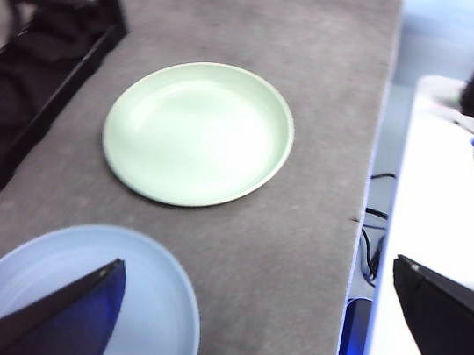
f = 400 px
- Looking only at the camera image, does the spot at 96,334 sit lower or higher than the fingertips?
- lower
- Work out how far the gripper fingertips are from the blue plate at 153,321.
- 24.1 cm
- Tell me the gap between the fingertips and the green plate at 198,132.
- 34.3 cm
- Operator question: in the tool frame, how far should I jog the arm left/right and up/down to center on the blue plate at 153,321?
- 9.1 cm to the left, 15.1 cm down
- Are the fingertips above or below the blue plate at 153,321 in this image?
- above
